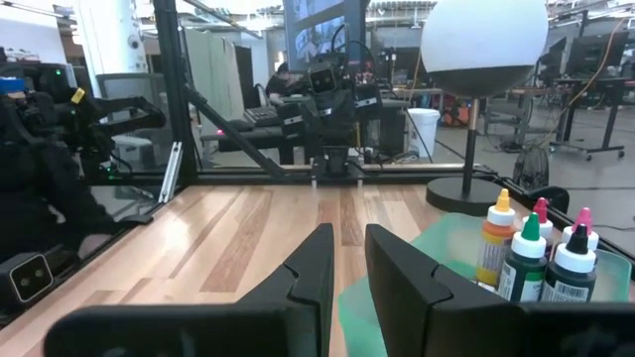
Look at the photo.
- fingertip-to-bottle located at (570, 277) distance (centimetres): 28.0
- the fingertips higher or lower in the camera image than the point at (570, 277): higher
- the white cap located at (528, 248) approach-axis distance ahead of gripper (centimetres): 16.3
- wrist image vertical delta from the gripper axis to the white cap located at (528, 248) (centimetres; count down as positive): 10.9
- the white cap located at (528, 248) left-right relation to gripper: right
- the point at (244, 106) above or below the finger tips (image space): above
